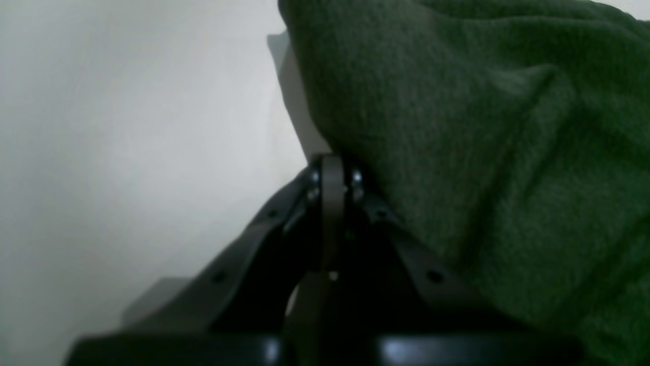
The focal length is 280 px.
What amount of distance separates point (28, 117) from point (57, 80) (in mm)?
18

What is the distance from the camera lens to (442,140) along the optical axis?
0.357 ft

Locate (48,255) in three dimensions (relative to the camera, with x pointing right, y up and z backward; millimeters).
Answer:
(-107, -26, -103)

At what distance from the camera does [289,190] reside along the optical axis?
3.79 inches

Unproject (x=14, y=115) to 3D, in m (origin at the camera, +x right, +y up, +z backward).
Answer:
(-0.121, 0.027, -0.103)

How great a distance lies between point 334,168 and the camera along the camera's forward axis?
101 mm

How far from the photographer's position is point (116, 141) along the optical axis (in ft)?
0.358

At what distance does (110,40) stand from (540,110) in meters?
0.189

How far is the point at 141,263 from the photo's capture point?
0.352ft

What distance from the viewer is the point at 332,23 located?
97 millimetres

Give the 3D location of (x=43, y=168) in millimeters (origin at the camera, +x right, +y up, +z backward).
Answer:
(-110, 7, -104)

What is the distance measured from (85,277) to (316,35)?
125mm

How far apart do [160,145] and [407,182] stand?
10.0 centimetres

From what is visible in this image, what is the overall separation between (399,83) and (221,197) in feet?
0.275

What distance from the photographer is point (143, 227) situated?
0.356 ft

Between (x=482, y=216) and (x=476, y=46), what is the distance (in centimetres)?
8.0

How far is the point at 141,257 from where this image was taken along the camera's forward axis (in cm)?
10.8

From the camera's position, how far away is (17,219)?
10.2 cm
